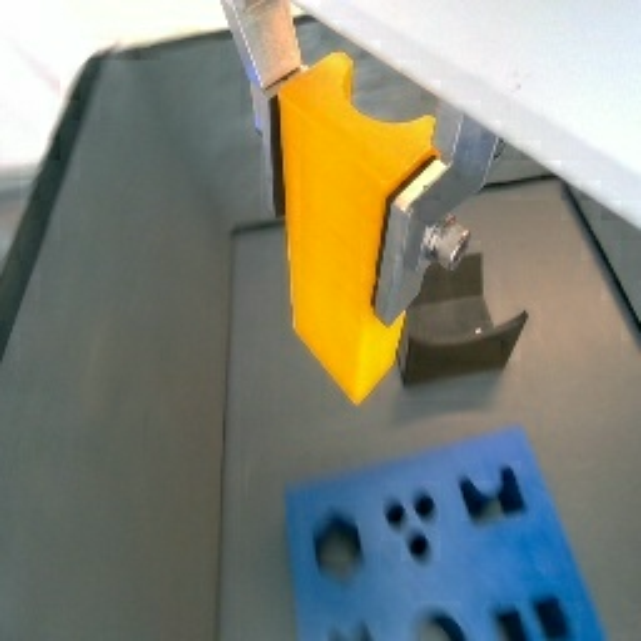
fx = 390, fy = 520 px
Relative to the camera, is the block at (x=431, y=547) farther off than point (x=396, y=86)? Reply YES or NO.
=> NO
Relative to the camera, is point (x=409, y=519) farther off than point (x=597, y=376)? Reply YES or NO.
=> NO
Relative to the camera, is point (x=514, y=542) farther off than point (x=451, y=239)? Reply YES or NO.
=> YES
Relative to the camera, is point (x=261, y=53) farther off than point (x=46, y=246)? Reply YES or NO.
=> NO
